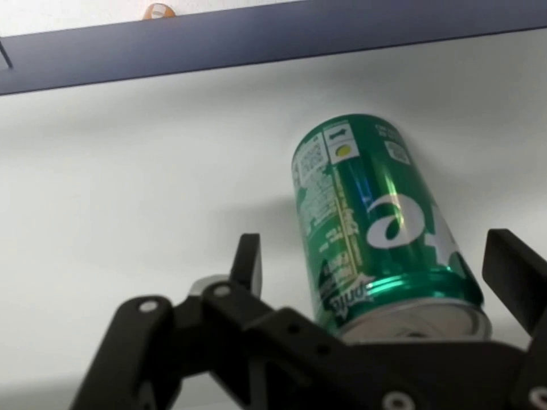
Pixel (545, 210) is at a depth of 24.2 centimetres.
Measured from the camera, the cabinet at (97, 188) is 21.2 centimetres away.
Seen from the camera, pixel (157, 263) lies at a depth of 25.3 centimetres.
Pixel (34, 68) sits 19.3 centimetres from the camera.
In camera coordinates, pixel (409, 71) has a depth of 18.0 centimetres.
